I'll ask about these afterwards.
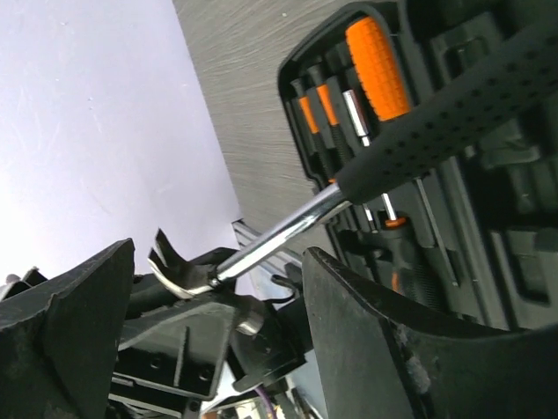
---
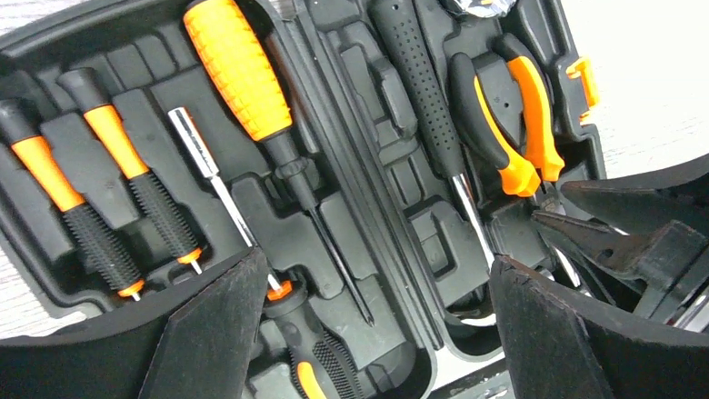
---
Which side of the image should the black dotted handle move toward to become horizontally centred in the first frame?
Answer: left
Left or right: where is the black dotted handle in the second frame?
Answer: left
